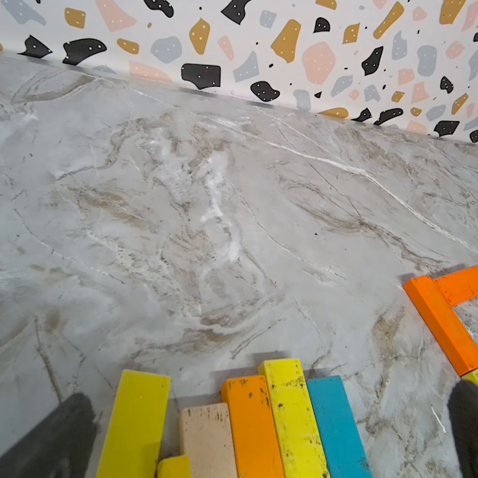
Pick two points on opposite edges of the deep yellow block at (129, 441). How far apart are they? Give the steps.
Physical size ≈ 3.0 cm
Opposite edges: (105, 437), (160, 446)
Size in the image = √((160 − 105)² + (446 − 437)²) = 56 px
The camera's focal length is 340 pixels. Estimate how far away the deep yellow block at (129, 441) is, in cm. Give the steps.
Distance = focal length × physical size / size in the image = 340 × 3.0 / 56 = 18.2 cm
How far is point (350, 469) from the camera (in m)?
0.216
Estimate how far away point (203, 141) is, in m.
0.396
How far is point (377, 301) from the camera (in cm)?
33.4
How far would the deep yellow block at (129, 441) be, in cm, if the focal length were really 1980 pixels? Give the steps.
Distance = focal length × physical size / size in the image = 1980 × 3.0 / 56 = 106.1 cm
